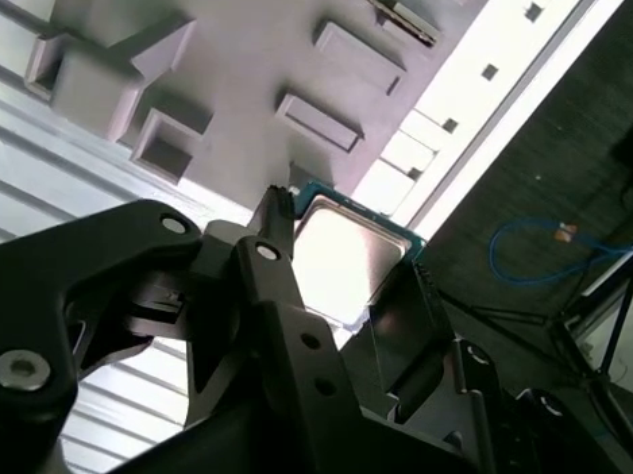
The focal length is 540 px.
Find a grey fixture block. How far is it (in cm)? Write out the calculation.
Pixel: (336, 43)
Edge pixels: (320, 33), (397, 81)
Apparent size = sqrt((397 - 320)^2 + (81 - 33)^2) = 91 px
True size ≈ 5.4 cm
Depth = focal length * true size / apparent size = 540 * 5.4 / 91 = 32.0 cm
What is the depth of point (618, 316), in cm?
116.4
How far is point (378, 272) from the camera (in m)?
0.15
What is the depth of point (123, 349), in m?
0.10
